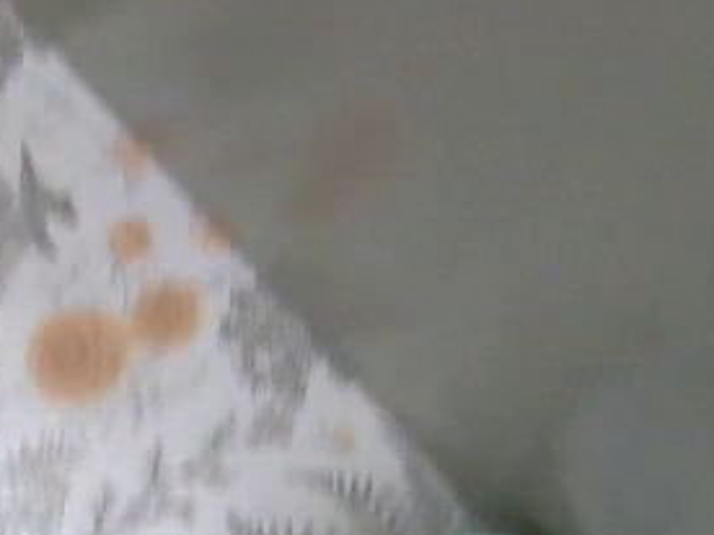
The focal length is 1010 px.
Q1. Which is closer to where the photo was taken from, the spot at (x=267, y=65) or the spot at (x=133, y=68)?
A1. the spot at (x=267, y=65)

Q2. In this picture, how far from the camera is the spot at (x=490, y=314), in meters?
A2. 0.289 m

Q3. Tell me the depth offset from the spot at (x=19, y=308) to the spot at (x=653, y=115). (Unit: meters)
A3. -0.244 m

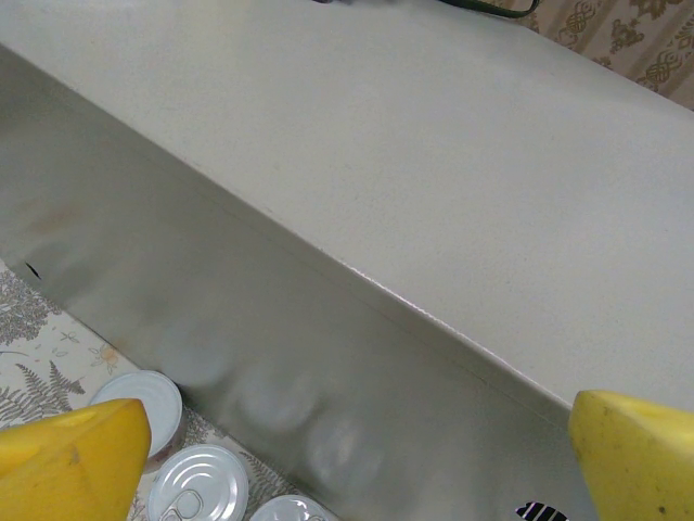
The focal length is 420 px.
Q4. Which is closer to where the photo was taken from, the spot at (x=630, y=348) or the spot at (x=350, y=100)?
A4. the spot at (x=630, y=348)

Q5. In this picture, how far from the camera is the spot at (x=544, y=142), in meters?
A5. 0.179 m

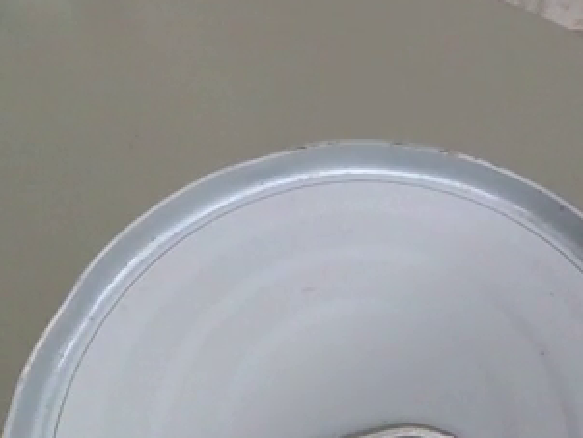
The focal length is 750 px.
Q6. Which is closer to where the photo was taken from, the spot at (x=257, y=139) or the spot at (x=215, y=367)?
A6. the spot at (x=215, y=367)

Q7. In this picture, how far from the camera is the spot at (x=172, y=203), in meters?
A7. 0.091 m

